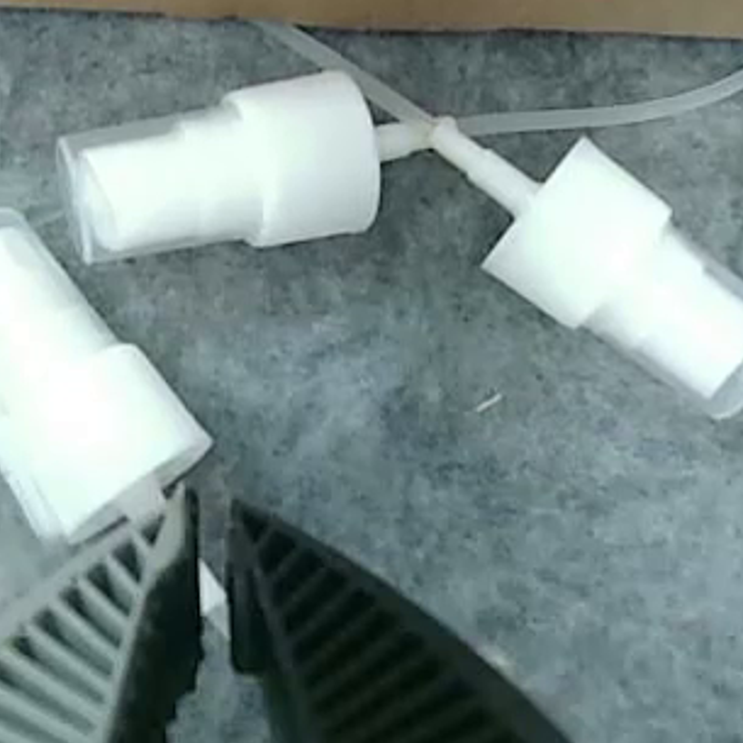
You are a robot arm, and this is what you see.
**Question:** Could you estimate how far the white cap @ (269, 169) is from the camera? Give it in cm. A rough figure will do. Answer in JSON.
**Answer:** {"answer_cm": 14}

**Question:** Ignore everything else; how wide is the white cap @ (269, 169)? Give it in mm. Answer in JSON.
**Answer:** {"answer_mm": 16}

